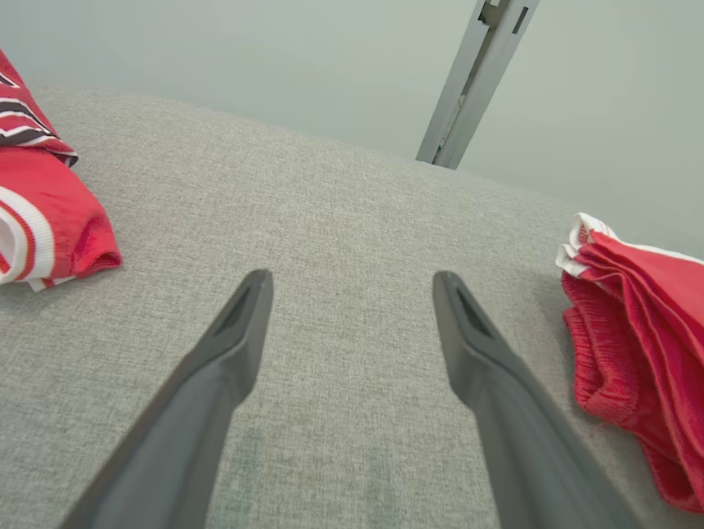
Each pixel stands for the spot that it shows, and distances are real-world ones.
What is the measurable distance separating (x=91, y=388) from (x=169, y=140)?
198 millimetres

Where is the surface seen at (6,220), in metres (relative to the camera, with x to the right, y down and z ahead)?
(-0.122, -0.015, 0.134)

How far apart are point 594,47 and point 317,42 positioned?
15.95 inches

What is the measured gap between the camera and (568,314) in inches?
8.76

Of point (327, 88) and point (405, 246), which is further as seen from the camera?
point (327, 88)

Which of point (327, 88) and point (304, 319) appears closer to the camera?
point (304, 319)

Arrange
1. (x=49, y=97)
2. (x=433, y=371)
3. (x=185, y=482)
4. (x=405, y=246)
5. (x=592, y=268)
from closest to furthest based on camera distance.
(x=185, y=482) → (x=433, y=371) → (x=592, y=268) → (x=405, y=246) → (x=49, y=97)

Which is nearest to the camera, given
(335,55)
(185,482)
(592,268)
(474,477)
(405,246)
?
(185,482)

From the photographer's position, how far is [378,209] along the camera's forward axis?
0.279m

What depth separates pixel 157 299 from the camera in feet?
0.579

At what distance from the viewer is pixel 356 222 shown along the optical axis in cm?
25.9

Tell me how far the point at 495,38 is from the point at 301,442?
623mm

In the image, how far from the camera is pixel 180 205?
22.6cm

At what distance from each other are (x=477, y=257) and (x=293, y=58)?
0.465 m

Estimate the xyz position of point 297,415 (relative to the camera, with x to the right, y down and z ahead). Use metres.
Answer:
(-0.021, 0.059, 0.156)

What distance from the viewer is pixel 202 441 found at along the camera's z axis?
0.065m

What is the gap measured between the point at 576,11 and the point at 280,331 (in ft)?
2.086

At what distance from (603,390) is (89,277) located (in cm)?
23.7

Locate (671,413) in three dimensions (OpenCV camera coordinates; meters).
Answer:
(0.130, 0.060, 0.161)

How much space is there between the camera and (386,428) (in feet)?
0.531

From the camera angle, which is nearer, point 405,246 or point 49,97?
point 405,246

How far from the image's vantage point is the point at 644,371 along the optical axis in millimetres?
181

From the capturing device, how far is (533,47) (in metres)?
0.581
